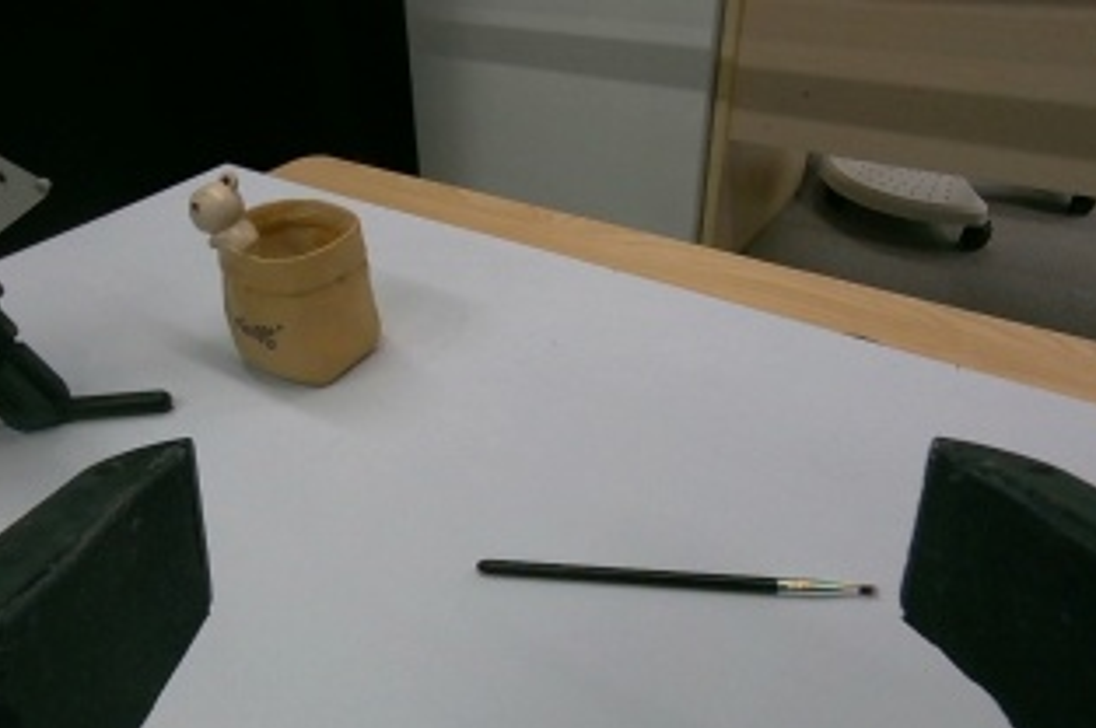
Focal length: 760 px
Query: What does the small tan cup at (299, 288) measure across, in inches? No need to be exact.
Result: 3 inches
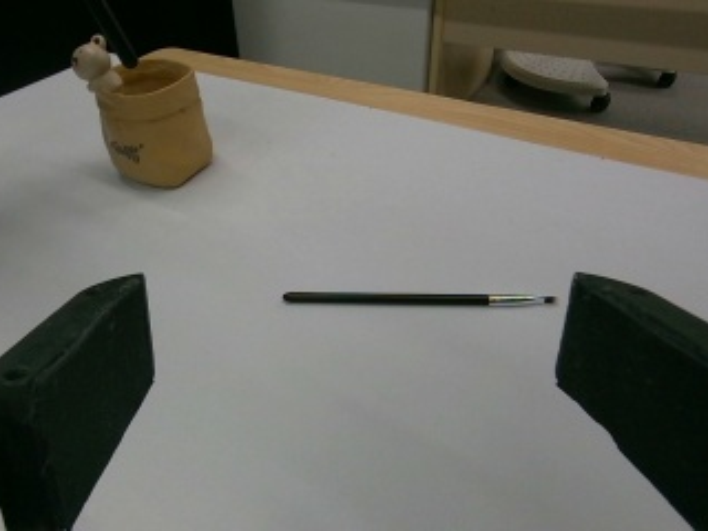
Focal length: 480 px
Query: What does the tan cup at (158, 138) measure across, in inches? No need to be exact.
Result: 3 inches
